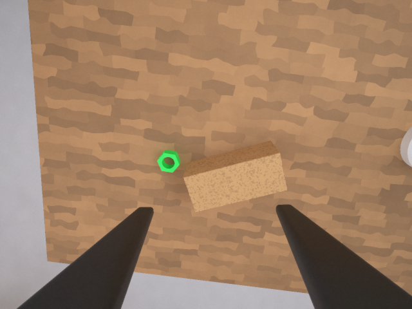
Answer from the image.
Prompt: Next: the spot at pixel column 299, row 283 or the nut near column 166, row 166, which is closer to the camera? Answer in a sentence.
Response: Between the spot at pixel column 299, row 283 and the nut near column 166, row 166, the lens is nearest to the nut near column 166, row 166.

Prompt: What's the depth to the box near column 234, row 176? Report lengths in cm. Answer in a sentence.
Response: From where the picture was taken, the box near column 234, row 176 is about 38.9 cm away.

Prompt: Find the real distance, not the image one, between the nut near column 166, row 166 and the spot at pixel column 299, row 283. Report lengths in cm. Reply in plain English.
Response: Straight-line distance, the nut near column 166, row 166 to the spot at pixel column 299, row 283: 37.0 cm.

Prompt: Pick the farther one: the spot at pixel column 35, row 253 or the spot at pixel column 385, row 219. Answer in a sentence.
Response: Comparing the spot at pixel column 35, row 253 with the spot at pixel column 385, row 219, the object at greater depth is the spot at pixel column 35, row 253.

Prompt: Which is nearer to us in this shot, the spot at pixel column 358, row 182 or the spot at pixel column 409, row 36? Answer in a sentence.
Response: Of the spot at pixel column 358, row 182 and the spot at pixel column 409, row 36, the one in front from the camera's view is the spot at pixel column 409, row 36.

Prompt: Depth to the spot at pixel column 319, row 37, please. Report lengths in cm. Answer in a sentence.
Response: The distance between the camera and the spot at pixel column 319, row 37 comes out to 38.0 cm.

Prompt: How far off is the spot at pixel column 75, row 164 from whoever took this picture? Report lengths in cm. Answer in a sentence.
Response: The camera sees the spot at pixel column 75, row 164 at a depth of 45.2 cm.

Prompt: what is distance between the box near column 234, row 176 and the spot at pixel column 35, row 253
Report lengths in cm. Answer in a sentence.
Response: The box near column 234, row 176 and the spot at pixel column 35, row 253 sit about 159.2 cm from each other.

